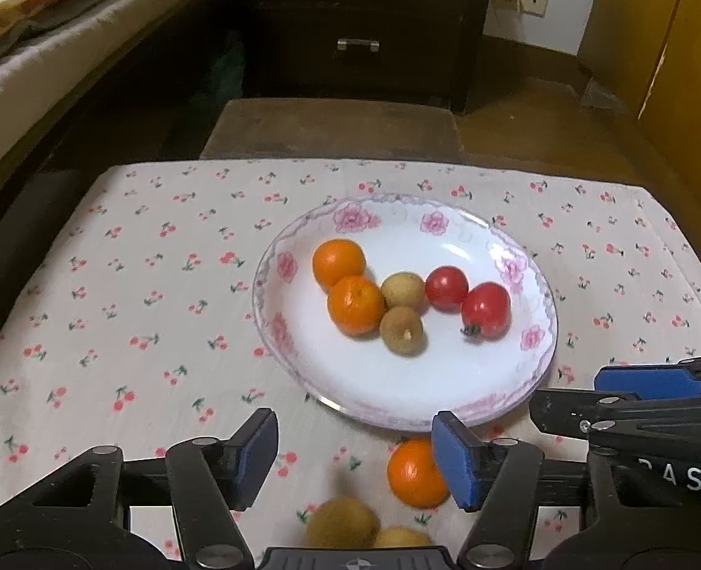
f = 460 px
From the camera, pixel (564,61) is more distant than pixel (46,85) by 962 mm.
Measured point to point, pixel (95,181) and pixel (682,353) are 546 mm apart.
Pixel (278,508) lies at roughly 210 mm from the camera.
